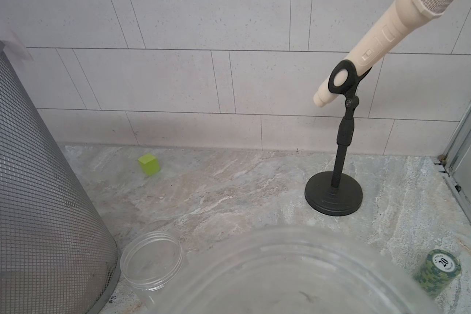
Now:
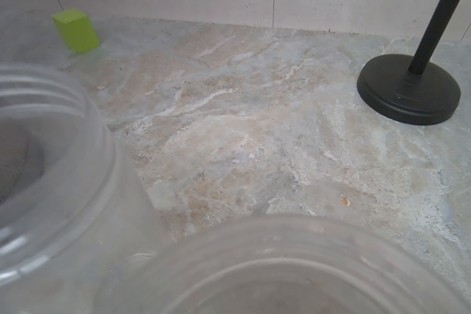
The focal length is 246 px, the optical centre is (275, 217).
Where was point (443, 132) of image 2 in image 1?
[350, 220]
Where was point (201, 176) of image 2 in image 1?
[211, 248]
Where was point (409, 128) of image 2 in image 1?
[330, 218]
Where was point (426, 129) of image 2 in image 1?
[339, 218]
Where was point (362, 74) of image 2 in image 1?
[307, 185]
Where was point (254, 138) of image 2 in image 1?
[240, 226]
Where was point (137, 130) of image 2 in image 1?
[180, 223]
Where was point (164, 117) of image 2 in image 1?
[194, 215]
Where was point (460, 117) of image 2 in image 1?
[362, 210]
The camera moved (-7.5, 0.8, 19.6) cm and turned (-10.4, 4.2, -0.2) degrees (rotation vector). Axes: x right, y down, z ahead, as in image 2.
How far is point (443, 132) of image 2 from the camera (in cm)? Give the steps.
Match in image 1: (350, 220)
Lens distortion: small, but non-square pixels can throw off triangulation
Depth ≈ 26.4 cm
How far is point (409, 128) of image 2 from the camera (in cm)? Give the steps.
Match in image 1: (330, 218)
Lens distortion: small, but non-square pixels can throw off triangulation
Depth ≈ 26.4 cm
